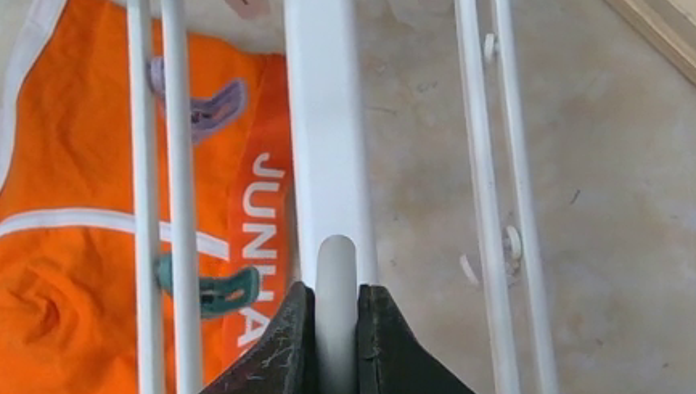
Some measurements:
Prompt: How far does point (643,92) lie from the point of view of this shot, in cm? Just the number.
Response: 32.4

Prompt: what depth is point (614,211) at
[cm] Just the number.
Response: 31.6

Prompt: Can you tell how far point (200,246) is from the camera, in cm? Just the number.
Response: 35.0

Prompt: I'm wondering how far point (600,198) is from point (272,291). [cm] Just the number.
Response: 16.1

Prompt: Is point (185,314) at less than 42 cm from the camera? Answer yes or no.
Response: Yes

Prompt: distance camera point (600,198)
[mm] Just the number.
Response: 318

